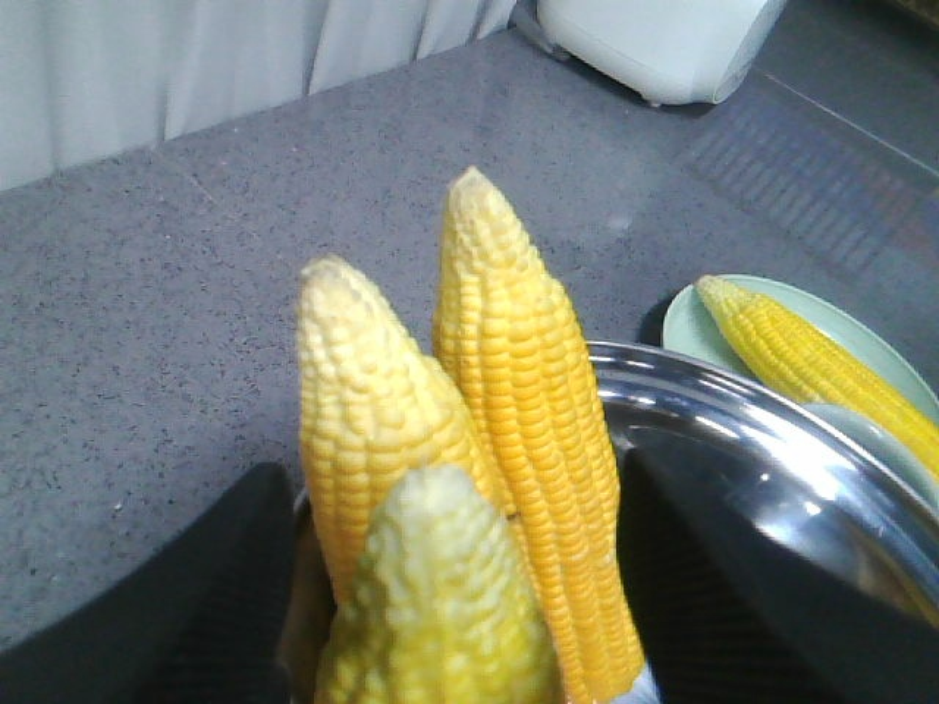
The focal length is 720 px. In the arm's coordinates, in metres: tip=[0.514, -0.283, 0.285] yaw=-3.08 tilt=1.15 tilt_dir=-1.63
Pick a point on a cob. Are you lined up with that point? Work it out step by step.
Cob: pixel (509, 343)
Where the gripper would land, going straight down: below the picture
Error right in the picture ≈ 0.023 m
Error up in the picture ≈ 0.061 m
Picture right, in the arm's axes = (cos(yaw), sin(yaw)) = (cos(-3.08), sin(-3.08)) = (-0.998, -0.062)
Picture up, in the arm's axes = (-sin(yaw), cos(yaw)) = (0.062, -0.998)
Move = error right × picture right + error up × picture up = 0.023 × (-0.998, -0.062) + 0.061 × (0.062, -0.998) = (-0.019, -0.062) m
Target = tip + move = (0.514, -0.283) + (-0.019, -0.062) = (0.495, -0.345) m
Length of the move = √((-0.019)² + (-0.062)²) = 0.065 m
Lined up (within 0.02 m)? 0.065 ≥ 0.02, so no
